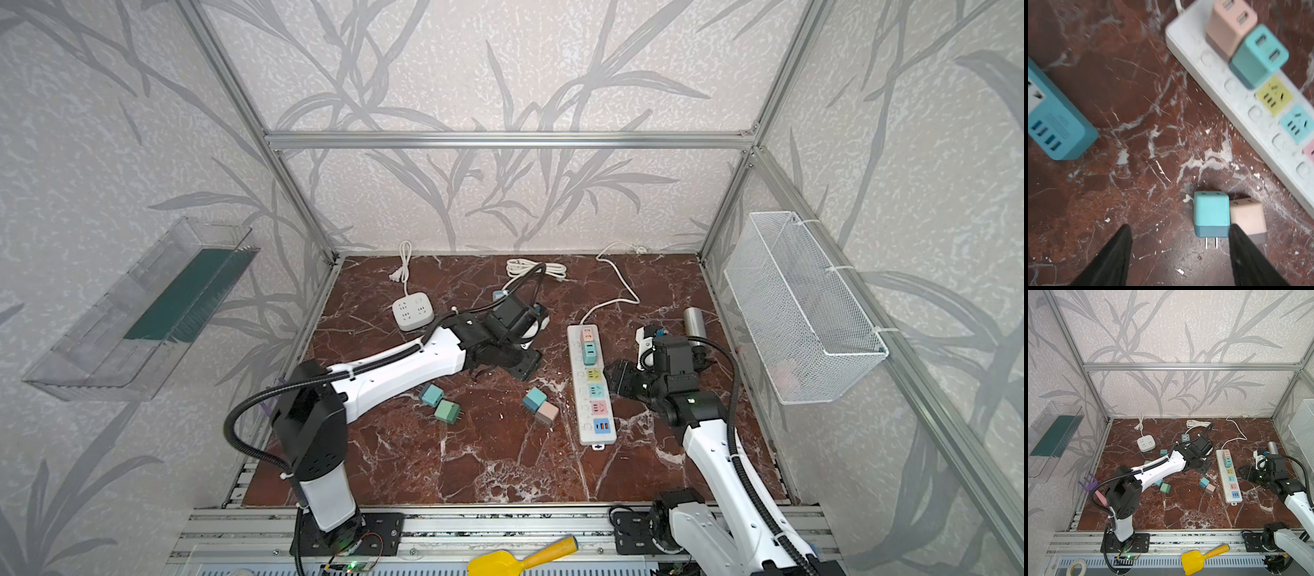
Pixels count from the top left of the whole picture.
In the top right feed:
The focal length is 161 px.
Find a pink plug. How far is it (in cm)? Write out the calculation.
Location: (1246, 218)
Edges: (1231, 223), (1264, 219)
Span in the image = √((1264 − 1231)² + (223 − 219)²) = 33 px
True span ≈ 4.0 cm
Distance from the camera = focal length × true span ÷ span in the image = 161 × 4.0 ÷ 33 = 19.5 cm
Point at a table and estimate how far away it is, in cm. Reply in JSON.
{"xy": [1126, 98], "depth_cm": 21.8}
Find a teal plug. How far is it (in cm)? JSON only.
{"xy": [1211, 214], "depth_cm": 18.8}
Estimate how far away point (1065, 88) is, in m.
0.217
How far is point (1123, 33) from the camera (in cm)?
22.3
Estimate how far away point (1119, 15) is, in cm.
22.4
